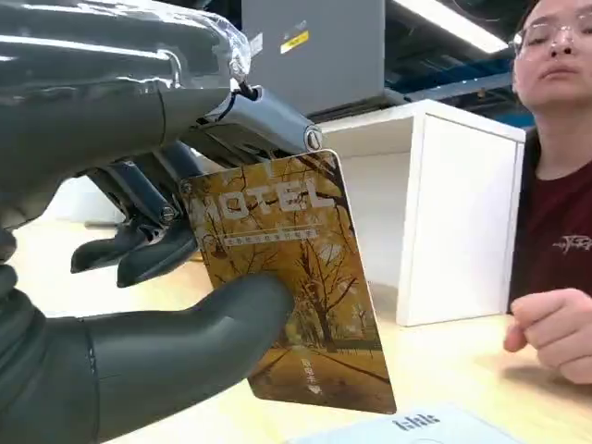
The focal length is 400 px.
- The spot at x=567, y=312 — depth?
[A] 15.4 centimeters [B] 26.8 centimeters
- [B]
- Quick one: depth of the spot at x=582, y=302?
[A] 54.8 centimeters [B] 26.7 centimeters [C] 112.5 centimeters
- [B]
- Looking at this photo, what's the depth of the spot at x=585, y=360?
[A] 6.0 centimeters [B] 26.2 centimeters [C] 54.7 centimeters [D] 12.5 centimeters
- [B]
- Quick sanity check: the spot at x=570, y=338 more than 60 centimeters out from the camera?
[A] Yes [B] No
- [B]
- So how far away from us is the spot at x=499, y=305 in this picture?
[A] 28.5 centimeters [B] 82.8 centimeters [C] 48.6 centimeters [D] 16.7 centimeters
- [C]
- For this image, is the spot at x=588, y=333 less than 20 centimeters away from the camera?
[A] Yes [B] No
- [B]
